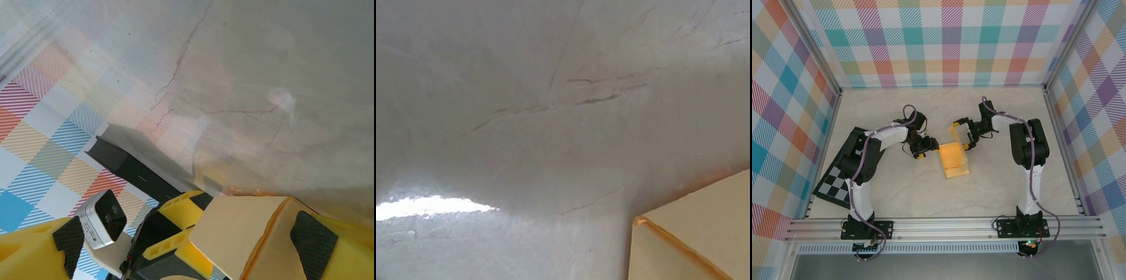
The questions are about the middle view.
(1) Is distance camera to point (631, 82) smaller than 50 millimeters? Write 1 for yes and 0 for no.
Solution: 0
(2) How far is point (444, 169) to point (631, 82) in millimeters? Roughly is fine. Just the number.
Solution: 43
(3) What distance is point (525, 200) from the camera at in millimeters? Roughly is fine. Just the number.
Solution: 89
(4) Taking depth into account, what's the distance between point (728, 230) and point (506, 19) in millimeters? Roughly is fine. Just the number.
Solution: 73
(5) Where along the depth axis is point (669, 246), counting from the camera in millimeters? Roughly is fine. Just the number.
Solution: 102
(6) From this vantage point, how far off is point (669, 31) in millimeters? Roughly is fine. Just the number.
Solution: 89
